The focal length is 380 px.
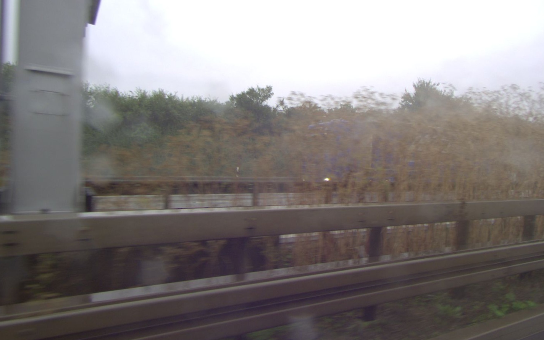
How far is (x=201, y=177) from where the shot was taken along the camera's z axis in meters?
5.04

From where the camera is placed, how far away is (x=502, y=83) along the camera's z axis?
5.39 metres

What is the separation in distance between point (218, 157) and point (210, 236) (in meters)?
2.64

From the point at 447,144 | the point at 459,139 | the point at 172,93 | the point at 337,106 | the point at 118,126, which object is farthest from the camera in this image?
the point at 172,93

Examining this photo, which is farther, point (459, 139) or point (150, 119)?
point (150, 119)

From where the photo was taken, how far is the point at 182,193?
5.03 m

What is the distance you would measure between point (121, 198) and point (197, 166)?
7.66ft

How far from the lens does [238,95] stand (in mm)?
31056

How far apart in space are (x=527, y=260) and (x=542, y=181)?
55.1 inches

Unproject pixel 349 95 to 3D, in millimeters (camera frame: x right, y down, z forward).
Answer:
(1018, -937, 4913)

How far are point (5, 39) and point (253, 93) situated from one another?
28.9m

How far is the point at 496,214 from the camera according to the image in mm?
4265

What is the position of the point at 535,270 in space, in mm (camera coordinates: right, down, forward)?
(3436, 1263, 4822)

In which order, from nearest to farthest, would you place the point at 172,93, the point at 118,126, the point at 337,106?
the point at 337,106
the point at 118,126
the point at 172,93

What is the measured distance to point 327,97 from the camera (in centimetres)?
490

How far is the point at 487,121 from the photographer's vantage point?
468 cm

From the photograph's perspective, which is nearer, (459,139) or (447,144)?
(459,139)

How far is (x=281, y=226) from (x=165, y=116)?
1063 inches

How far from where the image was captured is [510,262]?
397cm

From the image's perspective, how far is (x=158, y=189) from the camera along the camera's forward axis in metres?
4.77

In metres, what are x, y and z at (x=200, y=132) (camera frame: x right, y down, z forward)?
(-0.91, -0.45, 4.80)

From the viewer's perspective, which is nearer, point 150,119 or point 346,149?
point 346,149

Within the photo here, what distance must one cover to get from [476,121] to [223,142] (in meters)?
3.29
